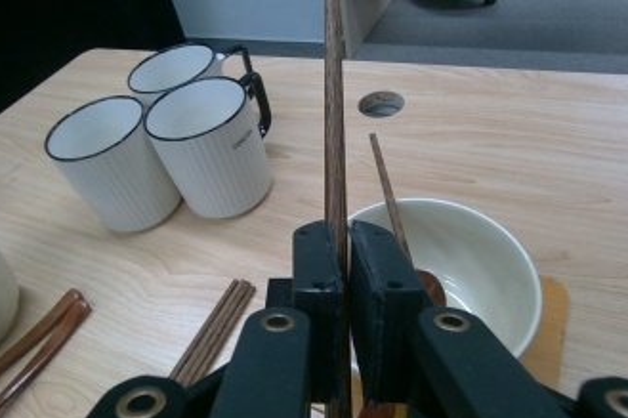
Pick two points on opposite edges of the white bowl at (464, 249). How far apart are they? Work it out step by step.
Actual size ≈ 10.0 cm
Edge pixels: (399, 208), (539, 314)
Apparent size = √((539 - 399)² + (314 - 208)²) = 176 px
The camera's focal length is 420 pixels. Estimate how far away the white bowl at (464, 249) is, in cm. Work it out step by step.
Depth = focal length × actual size / apparent size = 420 × 10.0 / 176 = 23.9 cm
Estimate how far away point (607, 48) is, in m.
1.417
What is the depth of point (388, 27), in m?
1.797
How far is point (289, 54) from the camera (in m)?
1.683
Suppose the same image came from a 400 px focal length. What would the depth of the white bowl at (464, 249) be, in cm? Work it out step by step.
Depth = focal length × actual size / apparent size = 400 × 10.0 / 176 = 22.7 cm
